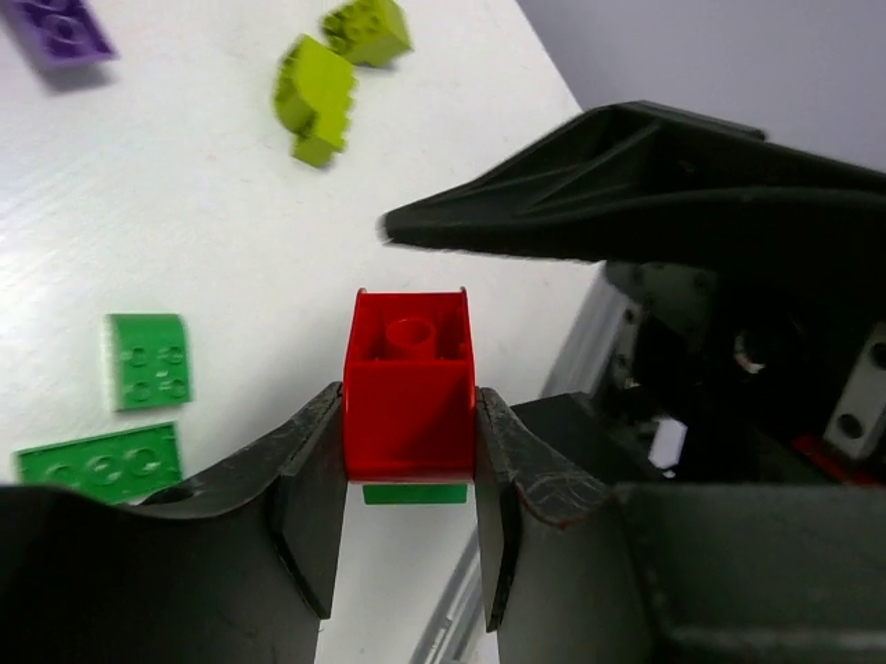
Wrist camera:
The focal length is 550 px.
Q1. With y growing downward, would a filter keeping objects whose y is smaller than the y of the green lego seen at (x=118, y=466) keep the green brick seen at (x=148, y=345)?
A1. yes

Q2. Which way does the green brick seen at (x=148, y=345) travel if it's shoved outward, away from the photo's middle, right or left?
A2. left

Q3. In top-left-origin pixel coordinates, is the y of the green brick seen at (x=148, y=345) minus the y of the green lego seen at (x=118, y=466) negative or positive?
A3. negative

